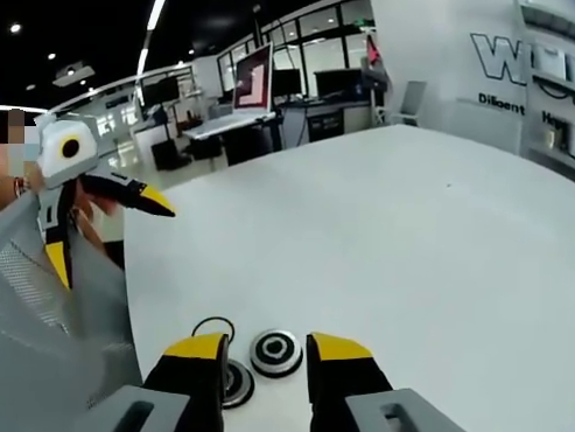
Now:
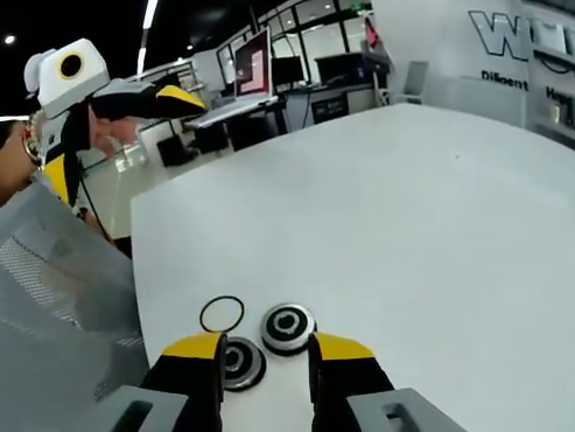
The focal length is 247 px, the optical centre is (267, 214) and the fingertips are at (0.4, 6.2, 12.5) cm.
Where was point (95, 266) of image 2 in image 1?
[88, 276]
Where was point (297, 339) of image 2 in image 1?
[285, 363]
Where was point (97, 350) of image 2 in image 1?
[91, 363]
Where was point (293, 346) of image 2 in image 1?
[281, 369]
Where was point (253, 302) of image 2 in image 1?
[243, 326]
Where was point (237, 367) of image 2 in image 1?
[228, 386]
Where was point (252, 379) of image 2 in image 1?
[242, 398]
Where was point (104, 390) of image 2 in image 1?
[98, 398]
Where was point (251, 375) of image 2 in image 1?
[241, 395]
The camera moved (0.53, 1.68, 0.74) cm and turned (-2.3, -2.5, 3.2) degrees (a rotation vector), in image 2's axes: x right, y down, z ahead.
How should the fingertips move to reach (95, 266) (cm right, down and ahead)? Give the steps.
In image 1: (88, 276)
Lens distortion: too large to triangulate
Estimated depth ~ 25.2 cm
Right of the camera ~ -21.9 cm
Down from the camera ~ 6.7 cm
From the fingertips = (right, down, depth) - fingertips = (-21.9, 6.7, 25.2) - (0.4, 6.2, 12.5) = (-22.3, 0.5, 12.7) cm
Between the fingers? no
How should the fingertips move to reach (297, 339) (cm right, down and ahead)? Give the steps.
In image 1: (285, 363)
Lens distortion: too large to triangulate
Estimated depth ~ 15.8 cm
Right of the camera ~ 2.1 cm
Down from the camera ~ 8.8 cm
From the fingertips = (right, down, depth) - fingertips = (2.1, 8.8, 15.8) - (0.4, 6.2, 12.5) = (1.7, 2.6, 3.3) cm
Between the fingers? no
